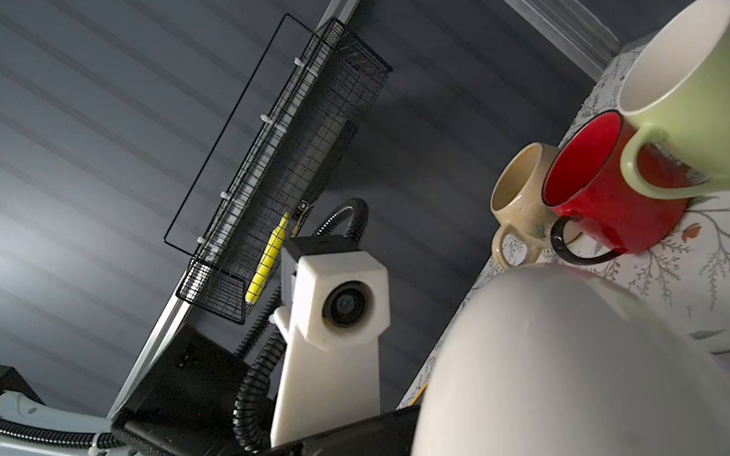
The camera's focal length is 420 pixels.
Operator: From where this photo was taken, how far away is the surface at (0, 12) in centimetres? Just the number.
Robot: 66.9
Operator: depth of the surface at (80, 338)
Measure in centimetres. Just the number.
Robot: 72.3
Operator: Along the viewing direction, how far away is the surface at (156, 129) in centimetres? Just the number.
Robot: 68.7
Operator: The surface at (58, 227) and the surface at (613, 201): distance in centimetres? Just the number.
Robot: 75.6
